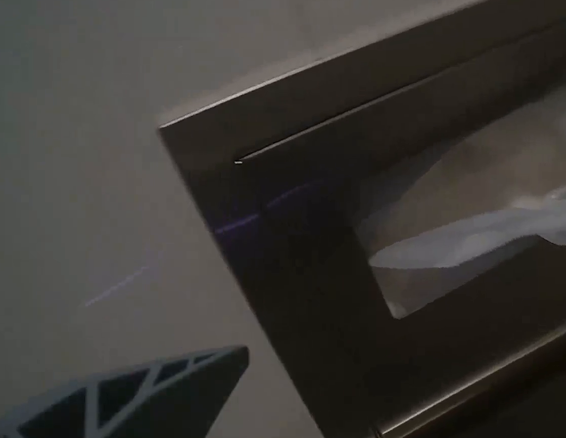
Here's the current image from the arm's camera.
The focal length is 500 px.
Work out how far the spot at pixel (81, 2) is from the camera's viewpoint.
It's roughly 22.4 centimetres from the lens.
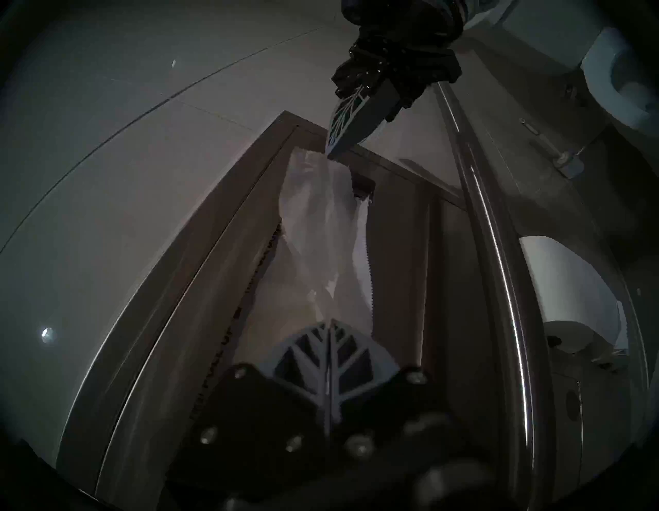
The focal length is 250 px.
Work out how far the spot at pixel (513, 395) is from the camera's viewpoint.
It's roughly 13.4 centimetres from the lens.
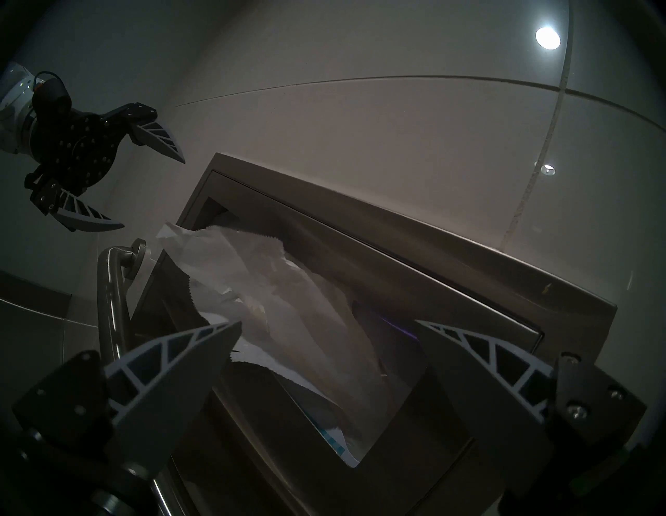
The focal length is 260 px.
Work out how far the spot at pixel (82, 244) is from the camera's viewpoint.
It's roughly 104.5 centimetres from the lens.
